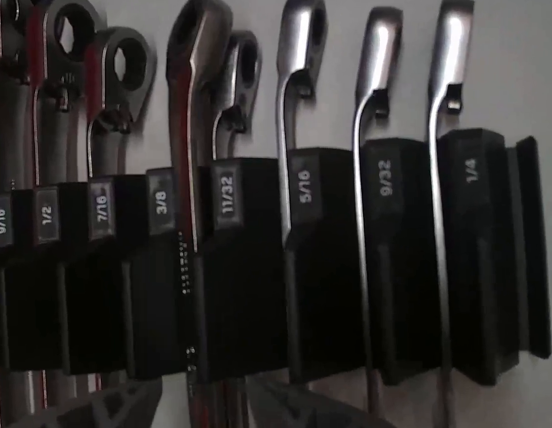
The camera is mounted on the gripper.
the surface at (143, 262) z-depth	105mm
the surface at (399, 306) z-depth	108mm
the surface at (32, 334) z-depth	109mm
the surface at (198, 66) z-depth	119mm
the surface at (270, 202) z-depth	113mm
